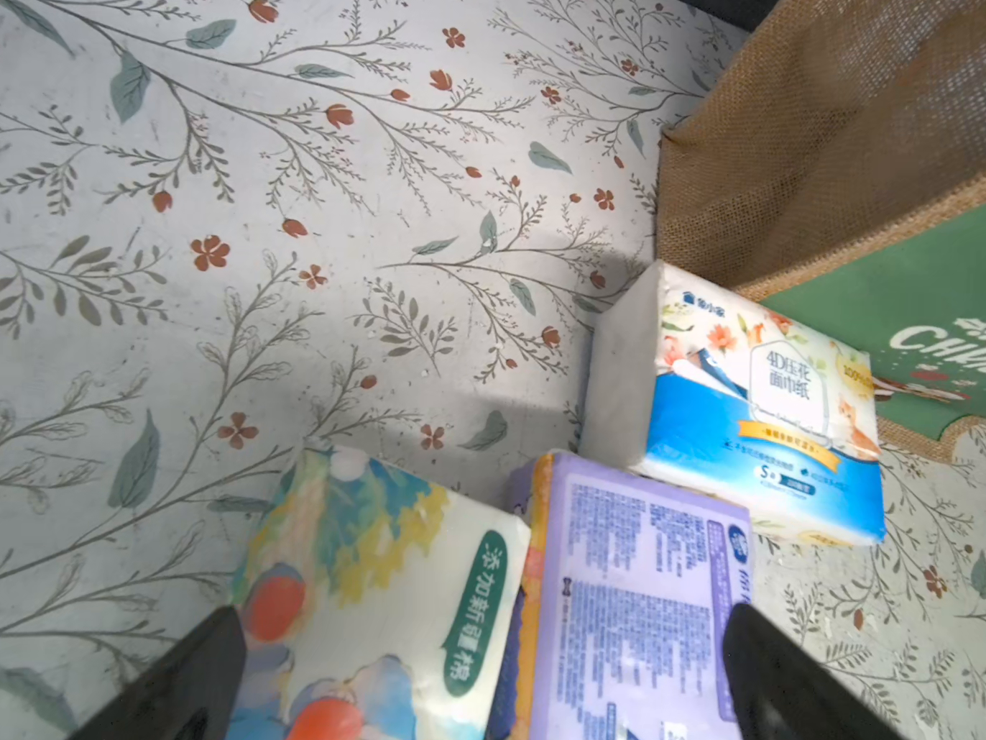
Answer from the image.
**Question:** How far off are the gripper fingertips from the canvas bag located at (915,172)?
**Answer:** I estimate 0.215 m.

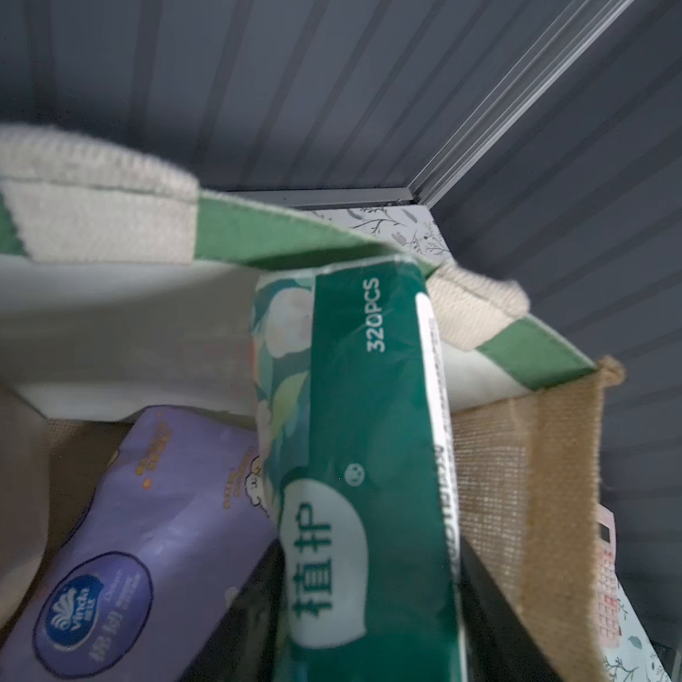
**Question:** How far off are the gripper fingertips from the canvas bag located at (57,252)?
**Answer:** I estimate 0.101 m.

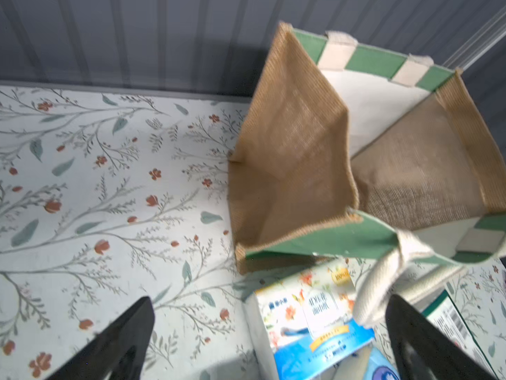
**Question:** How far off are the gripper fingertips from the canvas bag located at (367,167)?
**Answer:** I estimate 0.328 m.

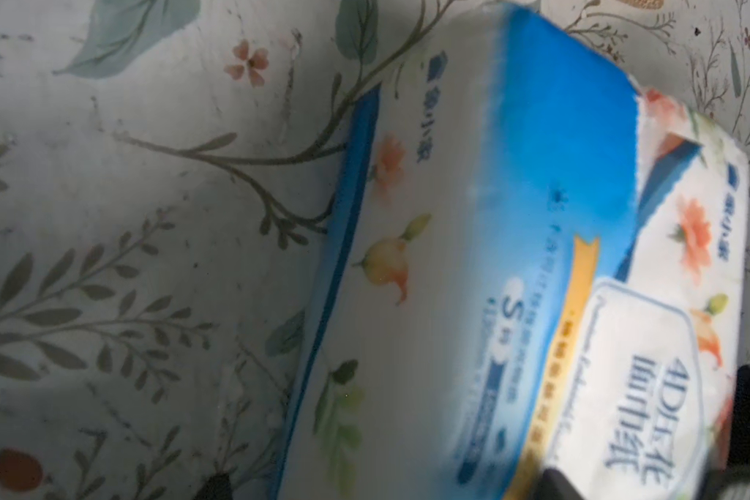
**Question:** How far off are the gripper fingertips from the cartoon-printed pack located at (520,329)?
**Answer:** I estimate 0.042 m.

